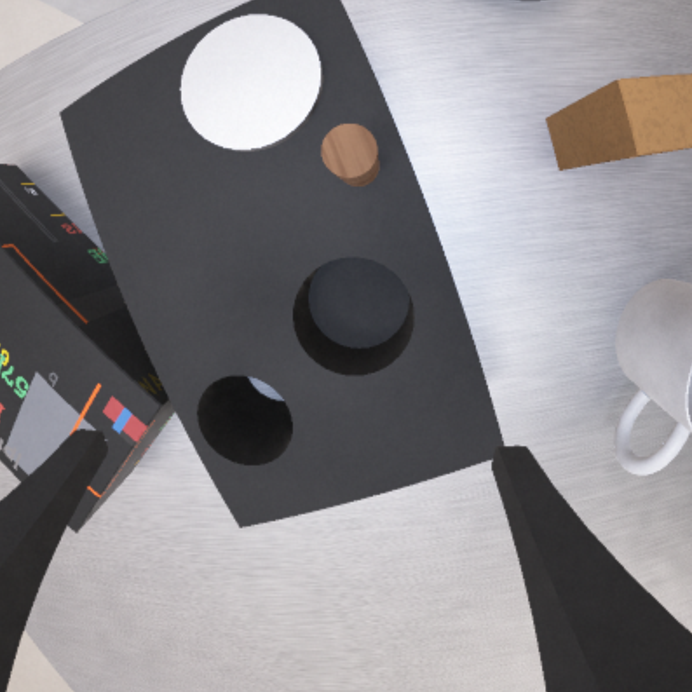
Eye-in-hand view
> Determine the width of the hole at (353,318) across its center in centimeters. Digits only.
4.7
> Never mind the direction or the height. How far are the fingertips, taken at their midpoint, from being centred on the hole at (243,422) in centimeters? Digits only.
5.2
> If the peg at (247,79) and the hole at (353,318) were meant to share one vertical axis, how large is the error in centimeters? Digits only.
9.8
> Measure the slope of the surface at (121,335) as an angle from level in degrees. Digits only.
90
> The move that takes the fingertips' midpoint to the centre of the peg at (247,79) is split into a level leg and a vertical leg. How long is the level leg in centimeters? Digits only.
10.6
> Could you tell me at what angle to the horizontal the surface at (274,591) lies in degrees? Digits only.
0
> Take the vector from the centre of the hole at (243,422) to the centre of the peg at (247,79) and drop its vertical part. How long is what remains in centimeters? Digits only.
13.7
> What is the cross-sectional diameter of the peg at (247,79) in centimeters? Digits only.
5.4
